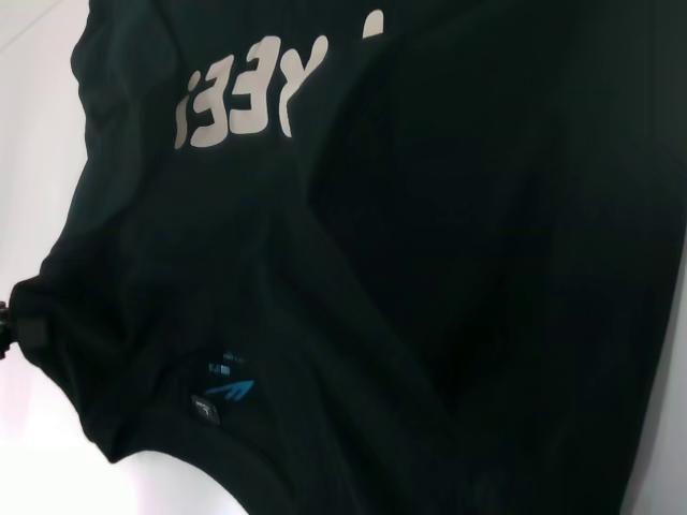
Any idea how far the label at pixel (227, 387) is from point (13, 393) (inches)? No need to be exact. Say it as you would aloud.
twelve inches
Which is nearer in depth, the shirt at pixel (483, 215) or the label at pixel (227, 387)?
the shirt
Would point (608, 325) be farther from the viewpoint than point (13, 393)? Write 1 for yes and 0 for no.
0
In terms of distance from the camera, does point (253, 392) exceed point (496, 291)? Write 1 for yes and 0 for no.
1
